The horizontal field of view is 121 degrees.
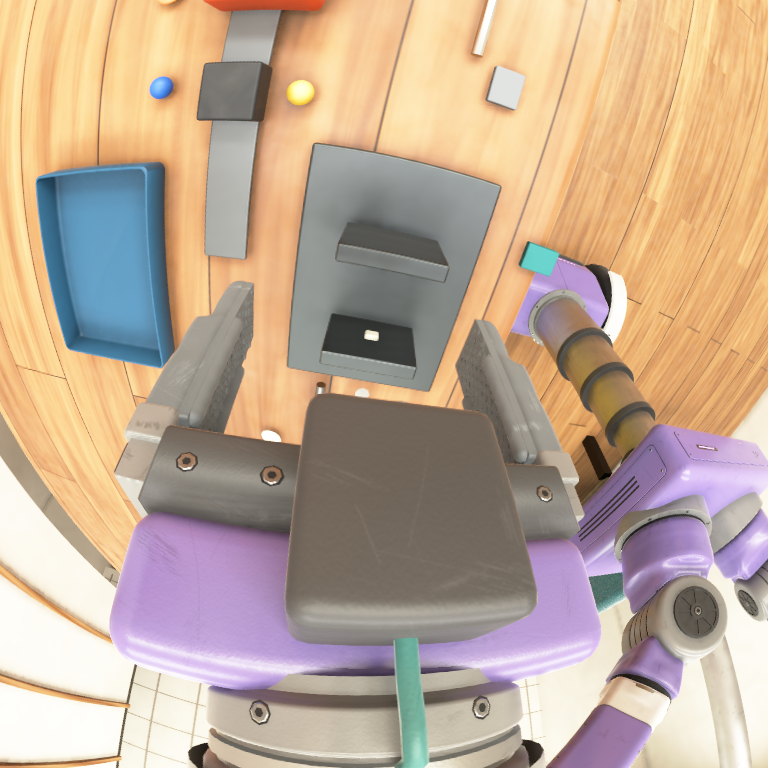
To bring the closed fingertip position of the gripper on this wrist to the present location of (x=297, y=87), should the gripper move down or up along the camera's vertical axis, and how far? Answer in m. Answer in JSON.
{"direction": "up", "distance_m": 0.198}

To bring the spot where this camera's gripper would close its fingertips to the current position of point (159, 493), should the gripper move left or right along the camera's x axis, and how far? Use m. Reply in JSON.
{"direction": "left", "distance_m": 0.033}

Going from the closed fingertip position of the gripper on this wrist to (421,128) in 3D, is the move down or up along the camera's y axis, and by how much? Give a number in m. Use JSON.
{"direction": "up", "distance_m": 0.182}

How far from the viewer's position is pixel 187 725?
1.352 metres

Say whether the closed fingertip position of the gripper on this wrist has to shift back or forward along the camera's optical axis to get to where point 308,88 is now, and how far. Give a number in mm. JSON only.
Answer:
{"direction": "forward", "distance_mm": 52}

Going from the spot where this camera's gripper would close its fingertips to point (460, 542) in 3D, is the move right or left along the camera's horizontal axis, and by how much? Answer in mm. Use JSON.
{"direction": "right", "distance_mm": 19}

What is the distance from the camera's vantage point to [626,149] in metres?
0.928

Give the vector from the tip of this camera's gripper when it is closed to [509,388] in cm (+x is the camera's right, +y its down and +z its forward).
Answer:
(5.3, 2.7, -3.4)

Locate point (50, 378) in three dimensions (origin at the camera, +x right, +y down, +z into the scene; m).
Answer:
(-0.533, -0.009, 0.407)

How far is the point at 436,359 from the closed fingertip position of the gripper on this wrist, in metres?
0.225

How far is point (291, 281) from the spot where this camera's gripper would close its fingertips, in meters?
0.206

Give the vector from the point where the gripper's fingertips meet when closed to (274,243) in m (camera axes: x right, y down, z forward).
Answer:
(-0.091, -0.104, 0.151)

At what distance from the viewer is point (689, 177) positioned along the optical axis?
3.078 feet

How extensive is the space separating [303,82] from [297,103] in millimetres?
18

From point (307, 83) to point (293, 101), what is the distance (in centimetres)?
1.8

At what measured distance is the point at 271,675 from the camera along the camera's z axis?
0.132 feet

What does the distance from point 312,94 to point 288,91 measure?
0.75 inches

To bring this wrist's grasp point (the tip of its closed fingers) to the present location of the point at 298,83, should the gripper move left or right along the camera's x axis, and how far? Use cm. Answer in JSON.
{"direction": "left", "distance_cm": 5.5}

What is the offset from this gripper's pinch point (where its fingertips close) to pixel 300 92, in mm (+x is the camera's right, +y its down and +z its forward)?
(-54, -195, 52)

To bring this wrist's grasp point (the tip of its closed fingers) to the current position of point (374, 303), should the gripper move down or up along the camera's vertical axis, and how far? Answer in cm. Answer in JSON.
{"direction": "up", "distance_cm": 5.0}
